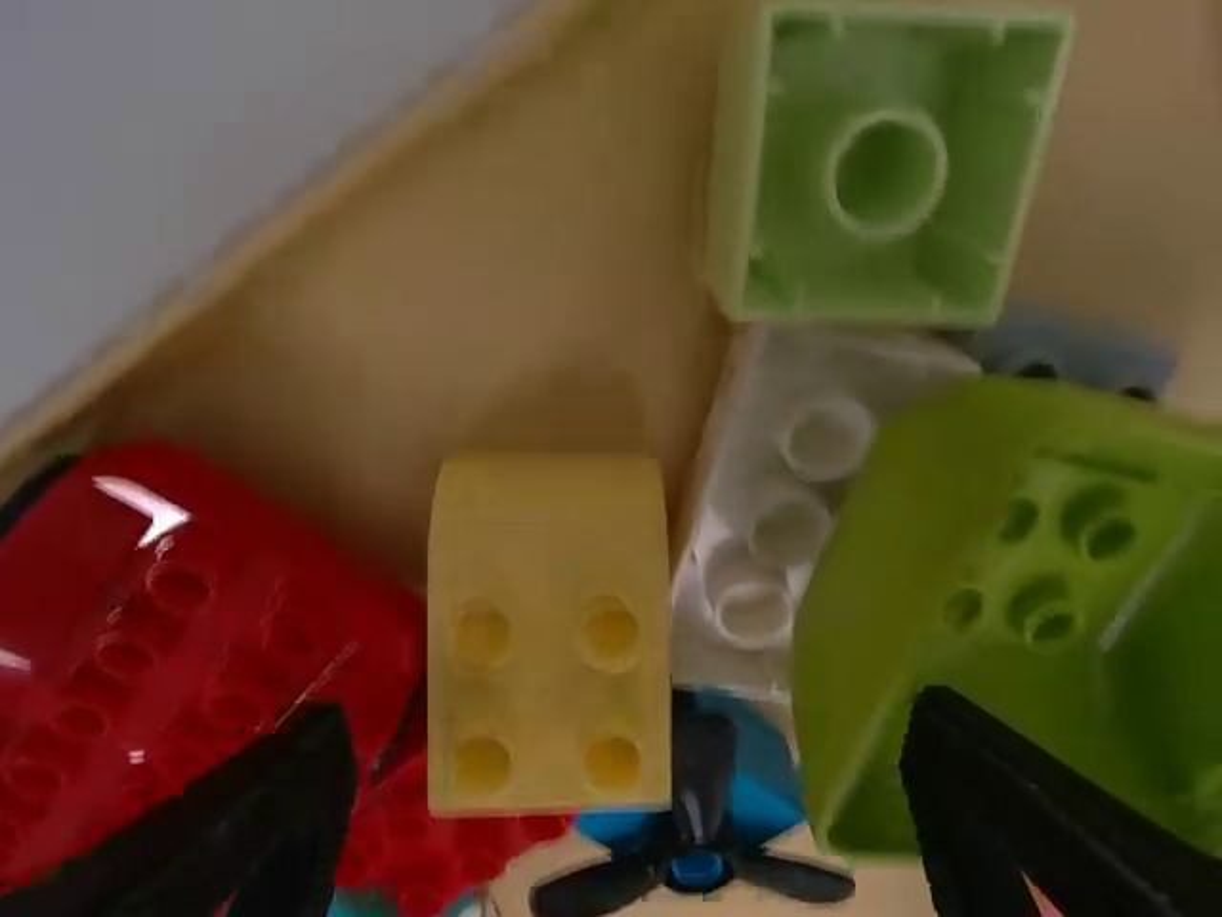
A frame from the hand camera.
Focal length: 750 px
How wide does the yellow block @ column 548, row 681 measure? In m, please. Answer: about 0.033 m
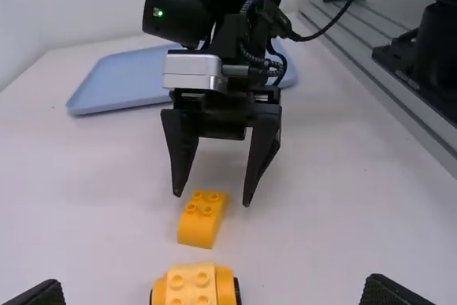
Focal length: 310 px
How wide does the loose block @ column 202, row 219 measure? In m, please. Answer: about 0.037 m
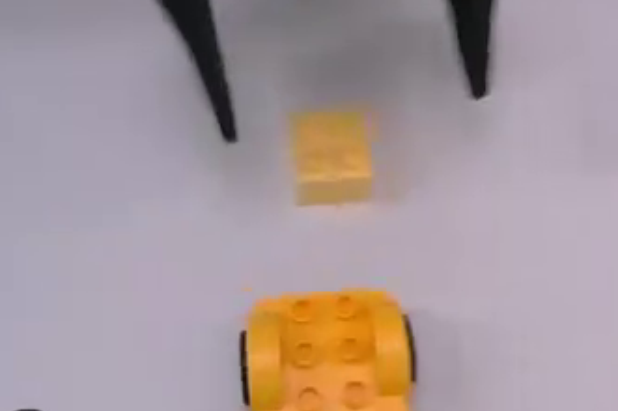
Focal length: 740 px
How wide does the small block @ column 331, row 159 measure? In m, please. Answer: about 0.033 m
